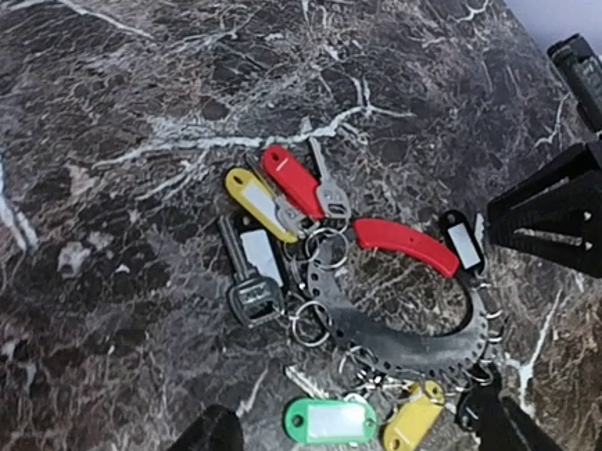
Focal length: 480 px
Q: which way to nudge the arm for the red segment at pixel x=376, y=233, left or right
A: right
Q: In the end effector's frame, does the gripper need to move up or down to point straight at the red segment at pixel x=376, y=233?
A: down
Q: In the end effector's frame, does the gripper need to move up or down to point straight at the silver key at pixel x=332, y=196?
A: down
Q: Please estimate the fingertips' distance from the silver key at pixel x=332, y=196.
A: 18.0 cm
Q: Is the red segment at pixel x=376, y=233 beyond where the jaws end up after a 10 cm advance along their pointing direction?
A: yes
